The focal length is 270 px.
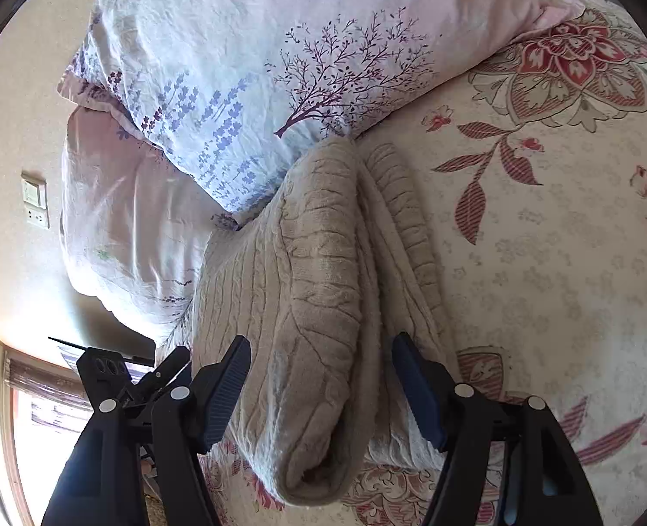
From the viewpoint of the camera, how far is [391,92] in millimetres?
159

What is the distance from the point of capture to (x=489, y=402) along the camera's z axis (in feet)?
0.210

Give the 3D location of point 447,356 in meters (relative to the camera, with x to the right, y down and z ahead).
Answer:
(0.059, 0.044, 0.112)

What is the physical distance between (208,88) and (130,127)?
6.06 inches

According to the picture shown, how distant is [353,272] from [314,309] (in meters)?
0.025

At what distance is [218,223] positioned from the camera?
338 mm

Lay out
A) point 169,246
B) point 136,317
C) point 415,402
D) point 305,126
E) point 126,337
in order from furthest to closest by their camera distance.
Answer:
point 126,337, point 136,317, point 169,246, point 305,126, point 415,402

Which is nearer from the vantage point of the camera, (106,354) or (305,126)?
(305,126)

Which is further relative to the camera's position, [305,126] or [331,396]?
[305,126]

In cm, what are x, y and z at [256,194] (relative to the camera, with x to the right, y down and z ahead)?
(-6.8, -7.0, 26.1)

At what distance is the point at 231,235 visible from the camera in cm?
33.4

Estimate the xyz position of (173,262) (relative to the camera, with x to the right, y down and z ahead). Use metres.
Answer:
(-0.226, -0.002, 0.358)

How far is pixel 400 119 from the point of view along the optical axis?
0.193m

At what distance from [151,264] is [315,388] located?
1.206 ft

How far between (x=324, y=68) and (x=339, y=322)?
0.165 metres

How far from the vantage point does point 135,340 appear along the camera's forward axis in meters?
0.900

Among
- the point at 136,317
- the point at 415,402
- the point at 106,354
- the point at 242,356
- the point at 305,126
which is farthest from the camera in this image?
the point at 136,317

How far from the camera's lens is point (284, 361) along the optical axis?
107 mm

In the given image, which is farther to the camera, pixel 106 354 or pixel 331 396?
pixel 106 354

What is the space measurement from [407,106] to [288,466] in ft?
0.825

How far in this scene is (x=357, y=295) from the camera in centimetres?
11.7

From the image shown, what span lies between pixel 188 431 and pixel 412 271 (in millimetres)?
118

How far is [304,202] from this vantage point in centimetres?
15.6
